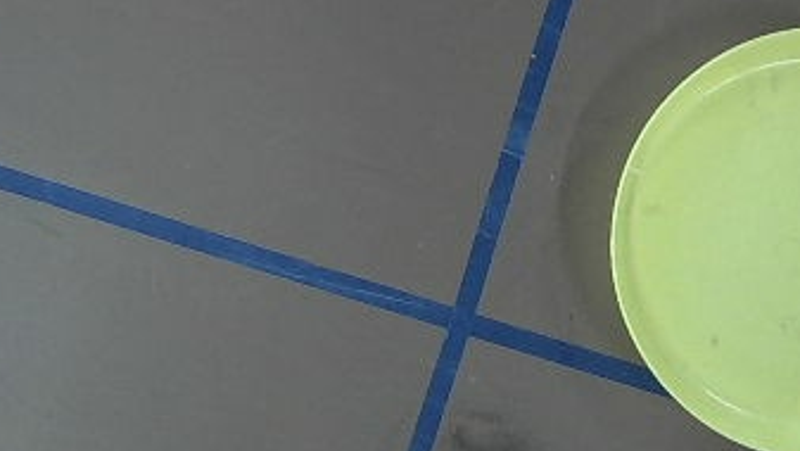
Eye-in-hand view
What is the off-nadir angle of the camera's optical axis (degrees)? 7°
